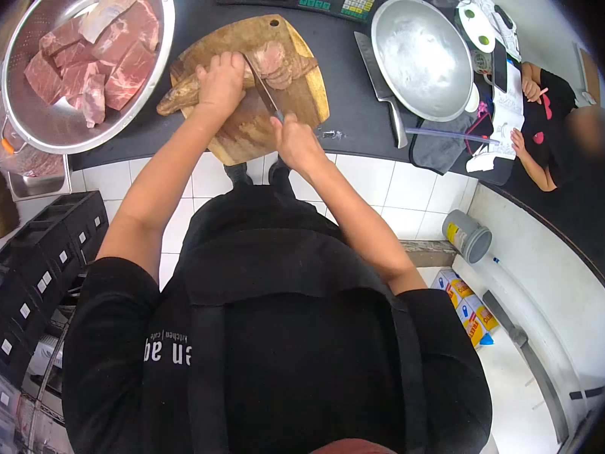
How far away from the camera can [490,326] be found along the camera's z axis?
1153 millimetres

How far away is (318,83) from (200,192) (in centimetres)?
104.3

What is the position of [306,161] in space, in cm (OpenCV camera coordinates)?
(0.8, -9.8, 34.1)

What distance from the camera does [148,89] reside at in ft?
0.861

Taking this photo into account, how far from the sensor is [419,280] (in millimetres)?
312

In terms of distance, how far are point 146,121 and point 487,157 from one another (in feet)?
3.324

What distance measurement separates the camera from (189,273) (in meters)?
0.205

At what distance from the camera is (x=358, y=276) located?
20.6cm

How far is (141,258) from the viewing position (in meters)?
0.201

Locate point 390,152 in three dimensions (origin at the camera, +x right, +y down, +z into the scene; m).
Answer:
(0.227, -0.191, 0.543)

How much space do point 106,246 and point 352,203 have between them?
32.1cm

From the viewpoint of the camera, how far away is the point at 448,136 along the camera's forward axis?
53.2 centimetres

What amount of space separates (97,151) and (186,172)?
1.180 feet

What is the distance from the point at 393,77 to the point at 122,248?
62.4cm

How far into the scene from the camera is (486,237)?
1.442 m

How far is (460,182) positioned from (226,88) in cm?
198.4

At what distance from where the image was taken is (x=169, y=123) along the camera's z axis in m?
0.412

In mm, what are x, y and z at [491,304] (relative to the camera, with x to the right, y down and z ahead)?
(1429, 542, 1226)
